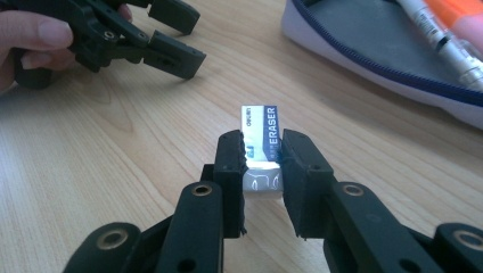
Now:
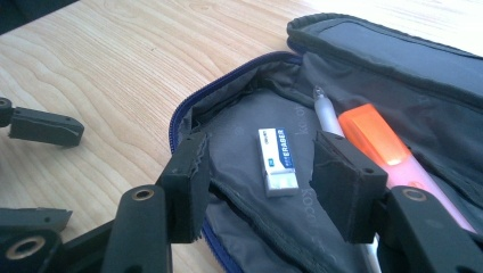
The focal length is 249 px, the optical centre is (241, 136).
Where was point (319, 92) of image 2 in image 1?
out of view
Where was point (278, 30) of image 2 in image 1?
out of view
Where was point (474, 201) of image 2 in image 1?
out of view
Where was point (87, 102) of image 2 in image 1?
hidden
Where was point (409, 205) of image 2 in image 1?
on the gripper
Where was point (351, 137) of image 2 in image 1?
[431, 6]
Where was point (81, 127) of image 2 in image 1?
[198, 14]
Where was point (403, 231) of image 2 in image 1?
on the gripper
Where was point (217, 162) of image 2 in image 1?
hidden
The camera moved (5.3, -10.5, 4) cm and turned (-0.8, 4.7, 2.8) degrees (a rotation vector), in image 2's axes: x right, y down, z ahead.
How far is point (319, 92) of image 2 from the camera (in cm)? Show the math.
Same point in image 1: out of view, so can't triangulate
Estimated depth ~ 17.3 cm
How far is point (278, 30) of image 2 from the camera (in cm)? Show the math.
Same point in image 1: out of view, so can't triangulate
Estimated depth ~ 25.9 cm
